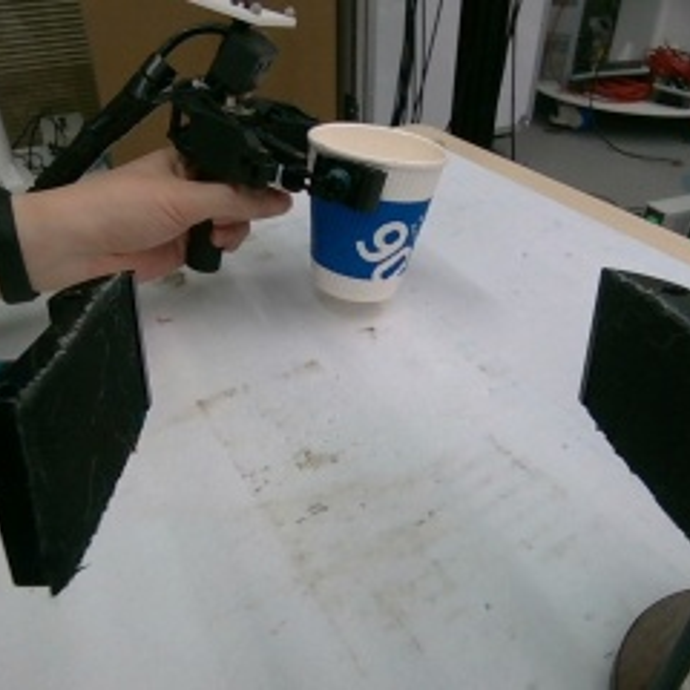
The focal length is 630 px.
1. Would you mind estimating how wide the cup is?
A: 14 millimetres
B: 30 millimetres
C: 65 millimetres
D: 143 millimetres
C
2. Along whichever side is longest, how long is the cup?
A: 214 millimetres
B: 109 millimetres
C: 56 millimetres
B
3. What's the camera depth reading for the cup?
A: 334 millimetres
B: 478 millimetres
A
